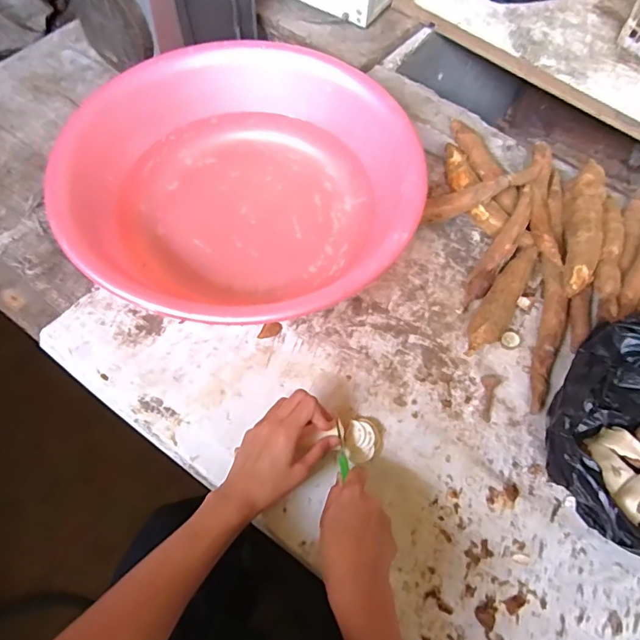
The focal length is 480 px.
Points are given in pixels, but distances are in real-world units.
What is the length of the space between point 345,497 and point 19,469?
37.33 inches

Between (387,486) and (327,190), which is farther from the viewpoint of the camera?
(327,190)

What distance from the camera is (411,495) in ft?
1.616

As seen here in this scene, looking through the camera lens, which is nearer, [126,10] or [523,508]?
[523,508]

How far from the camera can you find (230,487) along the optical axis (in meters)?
0.437

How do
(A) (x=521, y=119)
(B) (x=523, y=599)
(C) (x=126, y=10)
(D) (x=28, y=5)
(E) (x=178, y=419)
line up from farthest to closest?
(D) (x=28, y=5) → (A) (x=521, y=119) → (C) (x=126, y=10) → (E) (x=178, y=419) → (B) (x=523, y=599)

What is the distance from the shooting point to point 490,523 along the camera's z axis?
482mm

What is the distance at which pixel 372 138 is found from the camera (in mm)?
614

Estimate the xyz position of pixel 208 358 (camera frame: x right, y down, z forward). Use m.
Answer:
(-0.129, 0.044, 0.555)

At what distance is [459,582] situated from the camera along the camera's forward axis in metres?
0.458

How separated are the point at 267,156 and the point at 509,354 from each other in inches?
16.30

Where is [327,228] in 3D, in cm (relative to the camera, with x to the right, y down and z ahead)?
(0.9, -12.0, 62.7)

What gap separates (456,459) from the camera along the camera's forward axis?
51.0 cm

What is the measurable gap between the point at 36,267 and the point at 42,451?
662 mm

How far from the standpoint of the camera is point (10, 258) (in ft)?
1.992

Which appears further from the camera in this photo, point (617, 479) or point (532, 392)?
point (532, 392)

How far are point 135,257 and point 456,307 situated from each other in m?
0.394

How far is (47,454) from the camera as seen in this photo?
1086mm

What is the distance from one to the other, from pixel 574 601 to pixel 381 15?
86.1 centimetres

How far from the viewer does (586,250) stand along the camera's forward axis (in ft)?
1.841

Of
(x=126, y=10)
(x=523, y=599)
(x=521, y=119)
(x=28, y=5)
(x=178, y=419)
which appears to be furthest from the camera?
(x=28, y=5)

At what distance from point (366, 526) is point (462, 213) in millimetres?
422

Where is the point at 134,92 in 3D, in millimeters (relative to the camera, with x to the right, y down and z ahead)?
(-241, -296, 623)
